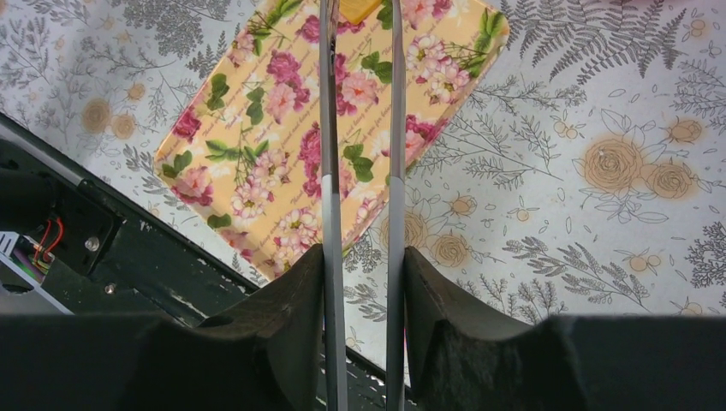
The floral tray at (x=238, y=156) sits 246 mm from the gripper's fingertips.
